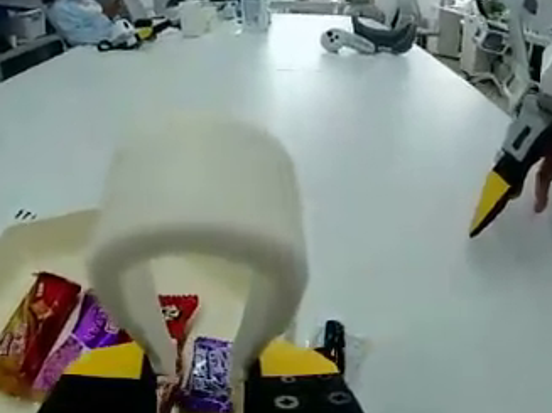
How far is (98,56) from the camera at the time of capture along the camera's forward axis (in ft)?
2.82

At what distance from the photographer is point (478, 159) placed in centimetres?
36.8

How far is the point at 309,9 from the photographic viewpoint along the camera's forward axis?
2.91 m

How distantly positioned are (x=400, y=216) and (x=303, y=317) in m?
0.13

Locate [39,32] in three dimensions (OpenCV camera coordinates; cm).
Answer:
(-177.1, -136.4, 207.2)

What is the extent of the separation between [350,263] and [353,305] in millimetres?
36

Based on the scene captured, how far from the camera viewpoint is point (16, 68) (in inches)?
78.98

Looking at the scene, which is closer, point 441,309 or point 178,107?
point 441,309

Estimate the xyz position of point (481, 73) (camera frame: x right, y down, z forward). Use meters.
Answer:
(2.559, -1.487, 3.548)

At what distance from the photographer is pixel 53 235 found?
0.694ft

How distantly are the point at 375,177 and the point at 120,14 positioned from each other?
228.6 cm

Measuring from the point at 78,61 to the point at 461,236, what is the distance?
99.3cm

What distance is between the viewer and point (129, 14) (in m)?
2.09

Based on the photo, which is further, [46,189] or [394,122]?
[394,122]

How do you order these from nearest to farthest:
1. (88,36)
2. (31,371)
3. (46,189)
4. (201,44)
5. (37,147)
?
(31,371) → (46,189) → (37,147) → (201,44) → (88,36)

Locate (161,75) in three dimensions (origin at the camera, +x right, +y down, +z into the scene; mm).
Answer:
(-216, -256, 632)

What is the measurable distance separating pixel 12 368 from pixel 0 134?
45.7cm

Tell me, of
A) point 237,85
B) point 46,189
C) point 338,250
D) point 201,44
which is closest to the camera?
point 338,250

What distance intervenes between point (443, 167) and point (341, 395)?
324mm

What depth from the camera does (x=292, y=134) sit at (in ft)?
1.33

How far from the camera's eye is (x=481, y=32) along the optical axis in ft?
10.29

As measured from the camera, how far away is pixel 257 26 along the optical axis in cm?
107.0
